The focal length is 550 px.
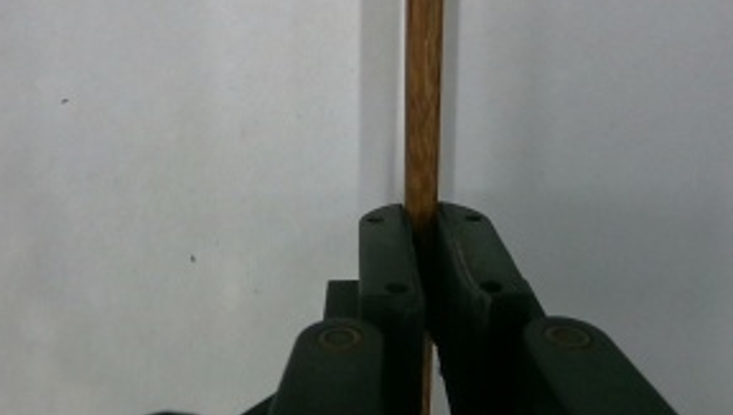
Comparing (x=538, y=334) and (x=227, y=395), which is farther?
(x=227, y=395)

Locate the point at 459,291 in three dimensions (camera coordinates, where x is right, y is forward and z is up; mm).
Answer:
(13, 78, -12)

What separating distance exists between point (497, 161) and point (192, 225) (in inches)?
2.64

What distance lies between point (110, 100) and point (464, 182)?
7.5 cm

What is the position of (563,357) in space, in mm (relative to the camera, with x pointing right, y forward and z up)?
(23, 65, -18)

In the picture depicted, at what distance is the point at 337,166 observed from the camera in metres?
0.12

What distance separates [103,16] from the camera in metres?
0.11

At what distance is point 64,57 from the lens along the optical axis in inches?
4.45

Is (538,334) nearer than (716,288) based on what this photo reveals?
Yes

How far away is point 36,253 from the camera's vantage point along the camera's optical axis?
0.12 m

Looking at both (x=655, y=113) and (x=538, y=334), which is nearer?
(x=538, y=334)

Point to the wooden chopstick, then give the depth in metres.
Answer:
[423, 59], 0.108 metres

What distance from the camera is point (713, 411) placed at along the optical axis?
0.13 m

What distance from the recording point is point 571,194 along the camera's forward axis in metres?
0.12

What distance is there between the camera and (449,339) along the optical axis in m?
0.09

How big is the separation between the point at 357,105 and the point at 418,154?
0.64 inches

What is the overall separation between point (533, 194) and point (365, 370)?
0.222 feet

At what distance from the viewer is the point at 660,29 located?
0.11 m
